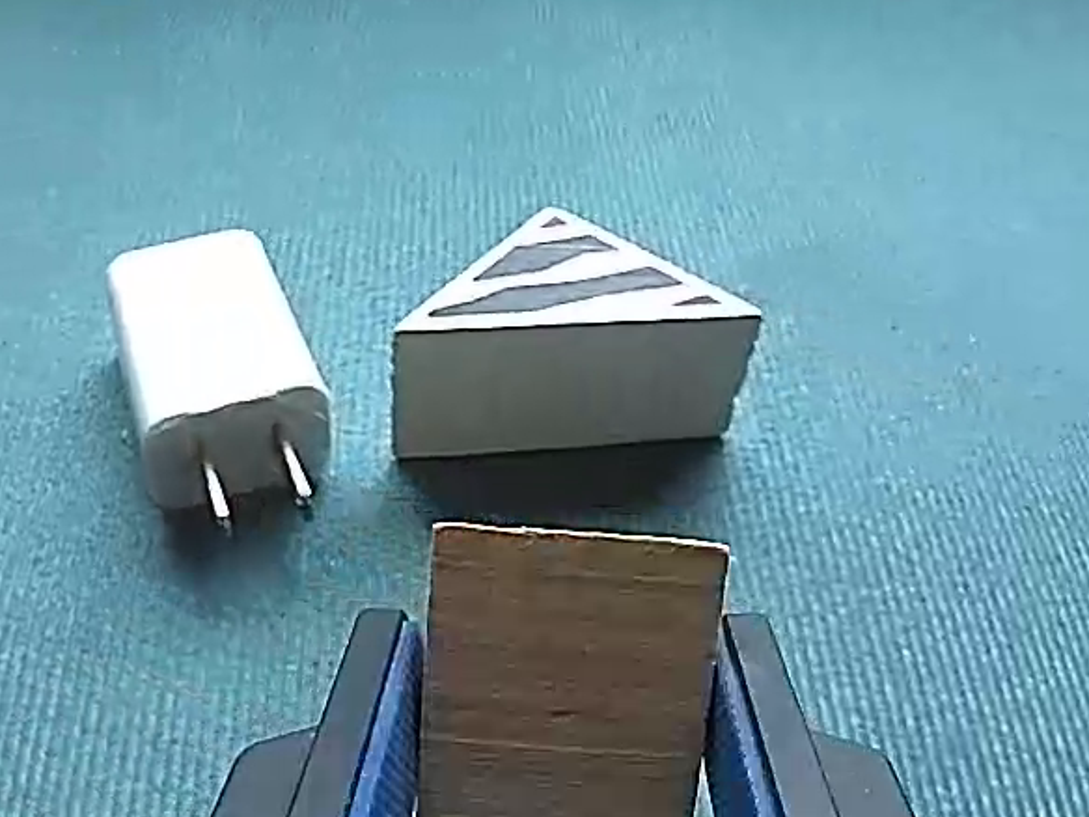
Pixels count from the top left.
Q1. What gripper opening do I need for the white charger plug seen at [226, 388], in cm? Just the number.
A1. 2.9

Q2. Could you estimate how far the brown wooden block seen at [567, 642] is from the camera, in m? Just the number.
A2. 0.111

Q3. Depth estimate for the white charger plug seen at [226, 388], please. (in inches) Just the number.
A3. 6.6

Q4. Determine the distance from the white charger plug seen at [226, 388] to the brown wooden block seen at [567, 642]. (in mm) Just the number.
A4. 79

